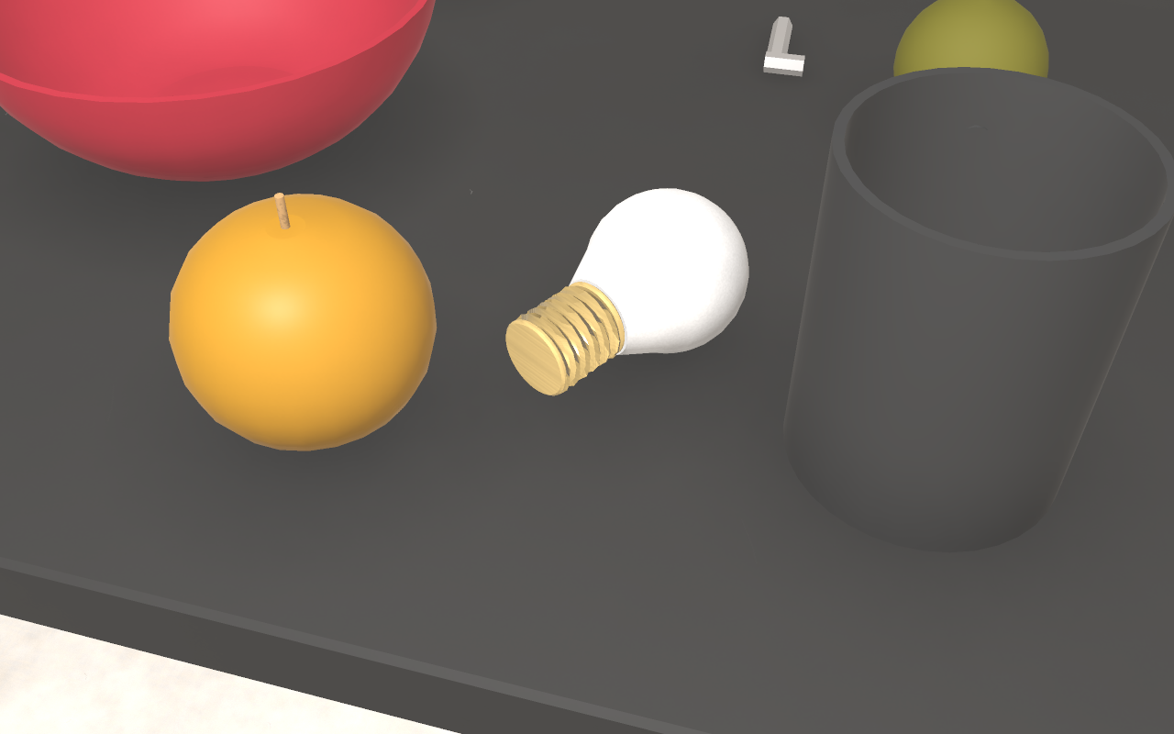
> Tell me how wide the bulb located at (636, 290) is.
approx. 42 millimeters
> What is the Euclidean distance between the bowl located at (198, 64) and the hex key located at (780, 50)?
approx. 245 millimeters
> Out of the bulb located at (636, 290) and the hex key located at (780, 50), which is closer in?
the bulb
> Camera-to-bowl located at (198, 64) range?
approx. 511 millimeters
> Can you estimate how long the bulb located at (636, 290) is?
approx. 76 millimeters
